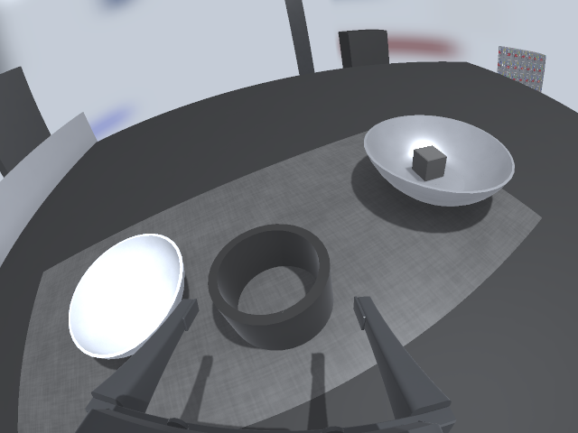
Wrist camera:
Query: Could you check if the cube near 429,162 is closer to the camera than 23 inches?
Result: Yep
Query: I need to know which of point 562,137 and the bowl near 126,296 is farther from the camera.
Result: point 562,137
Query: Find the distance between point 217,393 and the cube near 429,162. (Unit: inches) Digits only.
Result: 12.3
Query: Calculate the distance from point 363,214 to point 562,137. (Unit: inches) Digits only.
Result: 20.5
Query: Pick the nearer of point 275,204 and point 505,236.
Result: point 505,236
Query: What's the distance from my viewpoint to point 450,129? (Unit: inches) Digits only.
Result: 12.3
